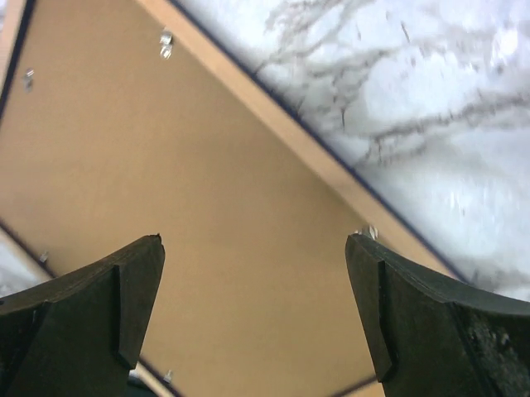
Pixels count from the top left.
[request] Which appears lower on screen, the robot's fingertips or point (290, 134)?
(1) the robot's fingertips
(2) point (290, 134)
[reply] (1)
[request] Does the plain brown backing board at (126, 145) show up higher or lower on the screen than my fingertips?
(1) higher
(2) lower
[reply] (1)
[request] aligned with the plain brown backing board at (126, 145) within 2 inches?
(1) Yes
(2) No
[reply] (2)
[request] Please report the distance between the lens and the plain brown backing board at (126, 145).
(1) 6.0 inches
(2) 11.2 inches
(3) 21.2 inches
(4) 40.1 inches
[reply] (2)
